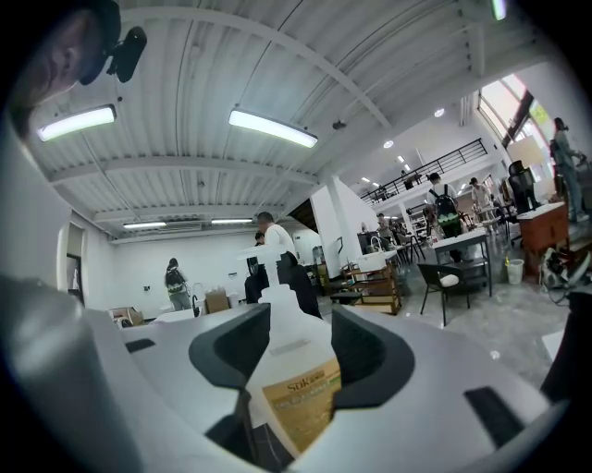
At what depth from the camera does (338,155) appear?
268.5cm

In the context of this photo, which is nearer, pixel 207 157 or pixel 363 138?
pixel 207 157

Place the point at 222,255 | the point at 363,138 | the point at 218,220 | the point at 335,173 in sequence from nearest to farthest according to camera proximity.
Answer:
1. the point at 363,138
2. the point at 335,173
3. the point at 218,220
4. the point at 222,255

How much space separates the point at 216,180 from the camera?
8.375 feet

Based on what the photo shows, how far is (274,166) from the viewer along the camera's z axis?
2.67 m

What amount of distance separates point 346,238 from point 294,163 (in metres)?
1.80

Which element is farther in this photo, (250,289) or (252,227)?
(252,227)

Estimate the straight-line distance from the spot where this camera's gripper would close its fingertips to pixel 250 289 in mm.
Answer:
892

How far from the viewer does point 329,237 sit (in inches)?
143.32

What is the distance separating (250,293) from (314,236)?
5156mm

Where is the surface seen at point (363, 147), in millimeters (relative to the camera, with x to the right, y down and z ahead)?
(1215, -1720, 2244)

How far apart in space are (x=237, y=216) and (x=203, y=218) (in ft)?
3.71

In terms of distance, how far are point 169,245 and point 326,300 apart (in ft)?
16.45

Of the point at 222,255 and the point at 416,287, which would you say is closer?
the point at 416,287

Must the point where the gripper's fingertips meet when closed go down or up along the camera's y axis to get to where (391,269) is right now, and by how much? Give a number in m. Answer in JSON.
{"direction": "down", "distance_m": 0.399}

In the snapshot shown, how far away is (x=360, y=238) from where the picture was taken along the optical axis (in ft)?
10.26

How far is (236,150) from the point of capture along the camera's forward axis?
6.465 ft

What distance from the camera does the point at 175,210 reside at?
282.8cm

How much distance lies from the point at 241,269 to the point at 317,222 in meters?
3.18

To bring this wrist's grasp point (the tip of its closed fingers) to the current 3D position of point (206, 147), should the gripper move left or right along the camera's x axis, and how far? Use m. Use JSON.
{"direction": "left", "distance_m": 1.416}

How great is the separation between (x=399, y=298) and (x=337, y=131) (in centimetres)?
285.7

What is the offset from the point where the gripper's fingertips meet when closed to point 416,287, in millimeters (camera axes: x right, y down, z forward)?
(1911, 760, 1686)

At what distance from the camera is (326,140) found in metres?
2.21

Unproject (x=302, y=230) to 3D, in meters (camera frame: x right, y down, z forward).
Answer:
(0.162, -0.299, 5.784)

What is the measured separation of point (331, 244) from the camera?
3.61m

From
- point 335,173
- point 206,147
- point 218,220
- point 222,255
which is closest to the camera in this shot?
point 206,147

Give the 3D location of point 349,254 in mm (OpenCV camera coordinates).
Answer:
(1004, 339, 2697)
